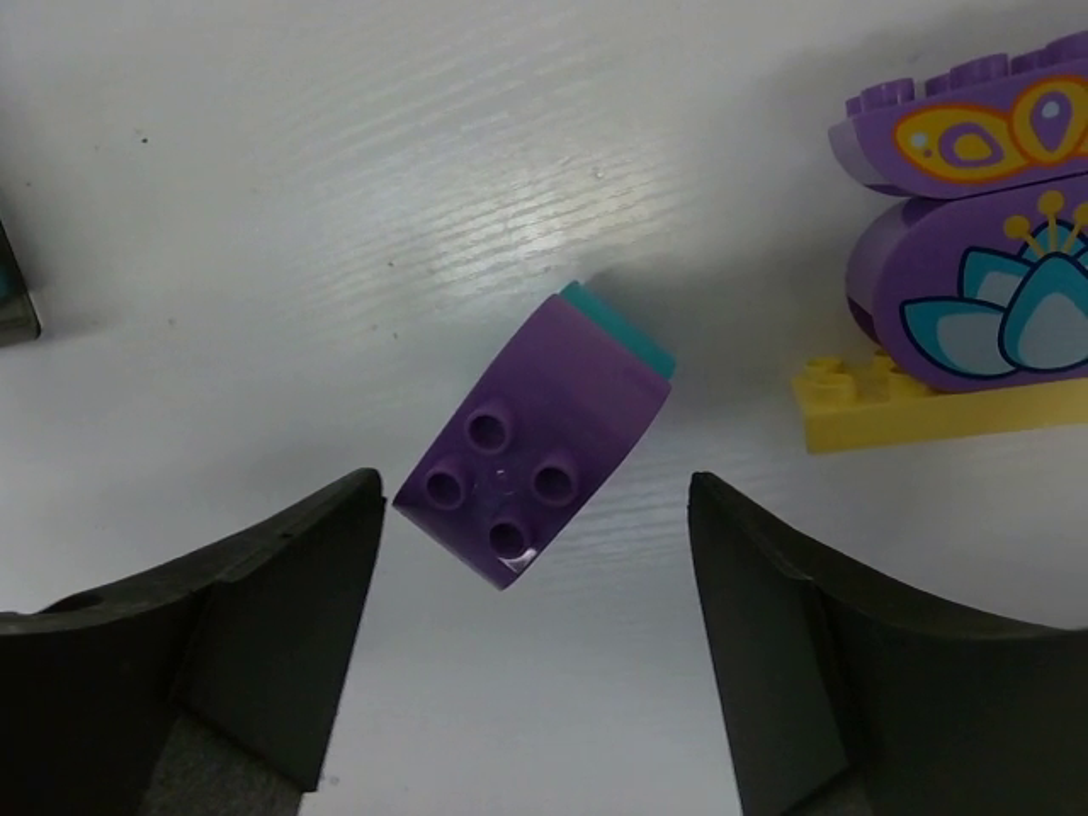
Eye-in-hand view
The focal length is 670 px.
the purple brick seen at <526, 451> size along longest axis: 64 millimeters.
the purple brick seen at <526, 451> grasp width: 31 millimeters.
the purple brick seen at <526, 451> z distance from camera: 129 millimeters.
the thin yellow plate seen at <901, 408> depth value: 138 millimeters.
